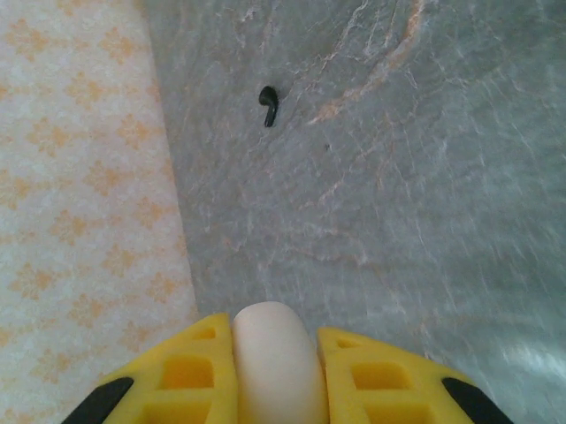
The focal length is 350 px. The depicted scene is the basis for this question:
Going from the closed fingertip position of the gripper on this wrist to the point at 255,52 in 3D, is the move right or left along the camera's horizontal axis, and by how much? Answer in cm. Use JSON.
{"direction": "left", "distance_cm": 2.7}

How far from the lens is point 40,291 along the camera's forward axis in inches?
20.96

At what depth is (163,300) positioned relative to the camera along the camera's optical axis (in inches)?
25.16

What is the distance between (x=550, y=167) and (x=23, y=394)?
0.711m

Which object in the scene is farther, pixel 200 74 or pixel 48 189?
pixel 48 189

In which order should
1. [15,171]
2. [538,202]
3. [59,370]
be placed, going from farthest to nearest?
[59,370], [15,171], [538,202]

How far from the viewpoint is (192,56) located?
397mm

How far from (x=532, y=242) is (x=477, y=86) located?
0.232ft

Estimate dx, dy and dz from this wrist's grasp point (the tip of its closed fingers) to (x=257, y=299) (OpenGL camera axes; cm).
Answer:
(-3.2, -6.2, -28.2)

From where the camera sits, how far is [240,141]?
339 mm

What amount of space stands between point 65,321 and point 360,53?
60.1 centimetres

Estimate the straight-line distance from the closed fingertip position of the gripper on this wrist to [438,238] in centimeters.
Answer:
11.8

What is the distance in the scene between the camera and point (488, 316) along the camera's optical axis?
0.165 meters

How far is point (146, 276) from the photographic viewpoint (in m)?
0.620

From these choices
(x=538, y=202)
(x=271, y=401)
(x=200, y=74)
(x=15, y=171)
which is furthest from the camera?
(x=15, y=171)

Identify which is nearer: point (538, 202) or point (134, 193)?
point (538, 202)

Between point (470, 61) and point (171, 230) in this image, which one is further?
point (171, 230)

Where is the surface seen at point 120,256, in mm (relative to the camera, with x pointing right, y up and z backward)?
(-287, -82, -595)

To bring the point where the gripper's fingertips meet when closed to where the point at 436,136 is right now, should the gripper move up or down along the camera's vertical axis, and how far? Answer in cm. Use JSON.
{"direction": "up", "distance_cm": 7.1}

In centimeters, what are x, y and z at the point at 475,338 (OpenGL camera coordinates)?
(9.5, -6.5, -17.2)

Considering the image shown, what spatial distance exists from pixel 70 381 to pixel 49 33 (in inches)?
21.74

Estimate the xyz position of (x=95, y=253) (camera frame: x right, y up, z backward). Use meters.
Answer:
(-0.319, -0.075, -0.573)

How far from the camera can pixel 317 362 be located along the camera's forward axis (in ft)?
0.236

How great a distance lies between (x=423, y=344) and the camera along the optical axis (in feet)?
0.657

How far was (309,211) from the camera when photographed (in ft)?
0.881

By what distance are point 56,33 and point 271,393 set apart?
653 millimetres

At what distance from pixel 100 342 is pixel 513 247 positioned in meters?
0.637
